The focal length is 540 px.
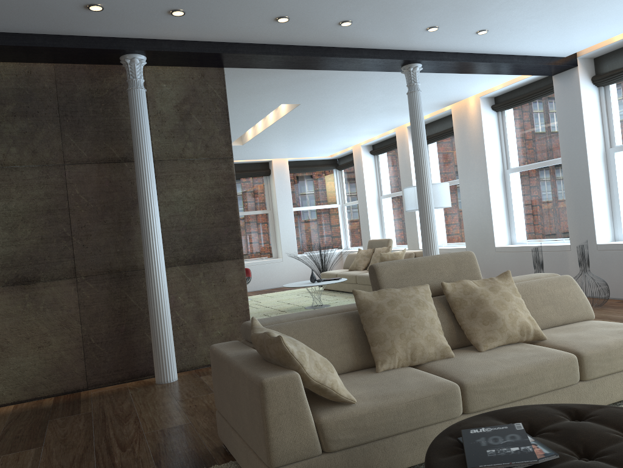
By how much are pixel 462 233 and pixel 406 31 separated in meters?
5.10

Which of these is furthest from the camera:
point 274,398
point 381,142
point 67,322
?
point 381,142

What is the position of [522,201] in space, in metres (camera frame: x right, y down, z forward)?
(3.20, -0.49, 8.19)

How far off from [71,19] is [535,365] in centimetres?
403

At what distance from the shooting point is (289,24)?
468cm

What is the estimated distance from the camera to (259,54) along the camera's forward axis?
16.6 ft

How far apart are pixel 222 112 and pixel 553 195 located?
4924 mm

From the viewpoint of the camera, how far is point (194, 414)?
3778 mm

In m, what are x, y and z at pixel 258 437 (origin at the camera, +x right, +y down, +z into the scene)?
(-0.23, 0.87, 2.31)

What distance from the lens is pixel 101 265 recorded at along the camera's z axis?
486 cm

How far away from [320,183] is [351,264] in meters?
3.74

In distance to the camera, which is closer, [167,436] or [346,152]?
[167,436]

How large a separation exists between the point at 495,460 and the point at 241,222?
1124 cm

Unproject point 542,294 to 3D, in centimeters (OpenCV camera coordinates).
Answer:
(155, 41, 362)

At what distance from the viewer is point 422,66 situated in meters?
6.02

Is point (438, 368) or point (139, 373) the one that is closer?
point (438, 368)

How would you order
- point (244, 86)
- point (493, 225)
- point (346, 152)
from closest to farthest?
1. point (244, 86)
2. point (493, 225)
3. point (346, 152)

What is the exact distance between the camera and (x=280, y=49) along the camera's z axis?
16.9ft

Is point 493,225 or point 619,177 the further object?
point 493,225

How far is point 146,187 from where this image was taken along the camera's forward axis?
475cm

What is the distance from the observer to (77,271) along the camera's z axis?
4.78m

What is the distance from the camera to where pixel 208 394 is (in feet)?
13.9

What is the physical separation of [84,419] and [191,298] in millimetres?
1518
